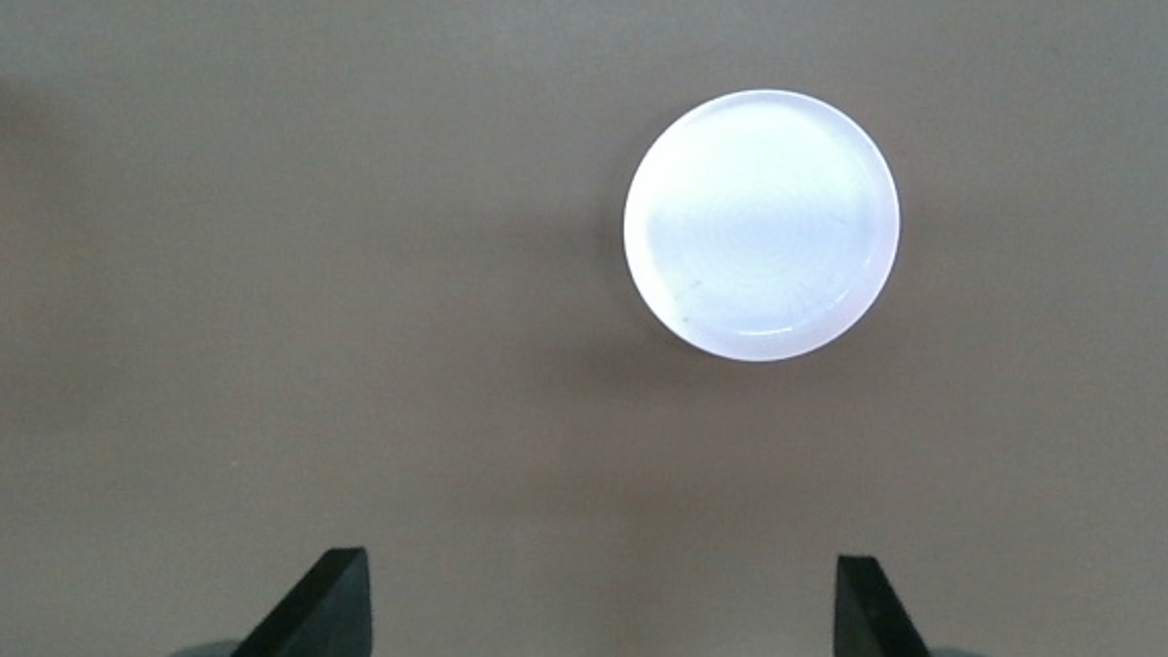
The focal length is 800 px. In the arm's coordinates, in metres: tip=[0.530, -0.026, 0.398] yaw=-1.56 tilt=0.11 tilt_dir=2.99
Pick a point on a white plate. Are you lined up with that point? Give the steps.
White plate: at (764, 200)
Spot straight below the gripper: (649, 246)
Gap right in the picture ≈ 0.079 m
Gap up in the picture ≈ 0.030 m
Picture right, in the arm's axes = (cos(yaw), sin(yaw)) = (cos(-1.56), sin(-1.56)) = (0.011, -1.000)
Picture up, in the arm's axes = (-sin(yaw), cos(yaw)) = (1.000, 0.011)
Move = gap right × picture right + gap up × picture up = 0.079 × (0.011, -1.000) + 0.030 × (1.000, 0.011) = (0.031, -0.079) m
New position = tip + move = (0.530, -0.026) + (0.031, -0.079) = (0.561, -0.105) m
Distance to move = √(0.031² + (-0.079)²) = 0.085 m
Lined up (within 0.02 m)? 0.085 ≥ 0.02, so no
